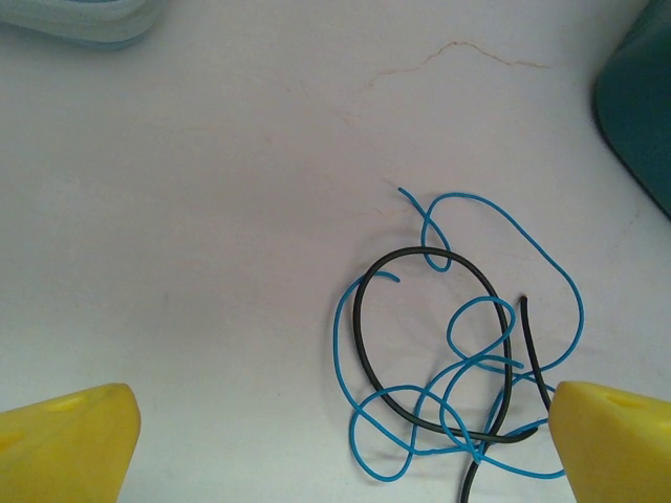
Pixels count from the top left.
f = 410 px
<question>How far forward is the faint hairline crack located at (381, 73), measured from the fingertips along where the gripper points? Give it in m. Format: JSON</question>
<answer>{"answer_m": 0.155}</answer>
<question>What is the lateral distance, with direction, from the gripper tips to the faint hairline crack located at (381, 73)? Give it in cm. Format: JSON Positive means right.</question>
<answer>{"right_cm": 2.0}</answer>
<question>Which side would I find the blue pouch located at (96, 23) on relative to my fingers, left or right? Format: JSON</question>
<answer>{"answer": "left"}</answer>
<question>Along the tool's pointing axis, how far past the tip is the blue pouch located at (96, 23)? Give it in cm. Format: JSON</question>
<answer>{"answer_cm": 8.9}</answer>
